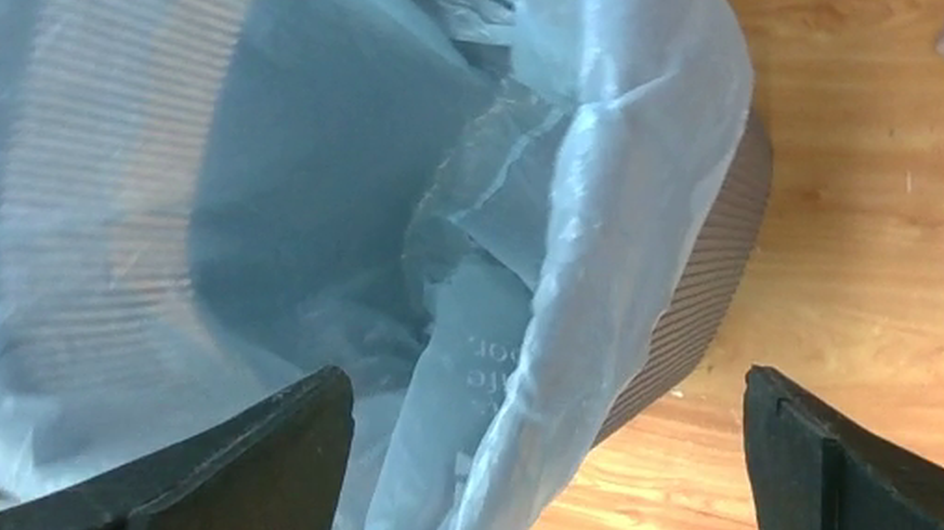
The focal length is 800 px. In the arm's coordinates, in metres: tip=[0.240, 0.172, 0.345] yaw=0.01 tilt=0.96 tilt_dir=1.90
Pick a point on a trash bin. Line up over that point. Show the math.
Trash bin: pixel (346, 121)
Where the gripper would land: (809, 328)
Gap right in the image ≈ -0.211 m
Gap up in the image ≈ 0.108 m
Image right, in the arm's axes = (cos(yaw), sin(yaw)) = (cos(0.01), sin(0.01)) = (1.000, 0.010)
Image up, in the arm's axes = (-sin(yaw), cos(yaw)) = (-0.010, 1.000)
Move = gap right × image right + gap up × image up = -0.211 × (1.000, 0.010) + 0.108 × (-0.010, 1.000) = (-0.212, 0.106) m
Target = tip + move = (0.240, 0.172) + (-0.212, 0.106) = (0.028, 0.278) m
Distance to move = √((-0.212)² + 0.106²) = 0.237 m
Lined up before the move (within 0.02 m)? 0.237 ≥ 0.02, so no
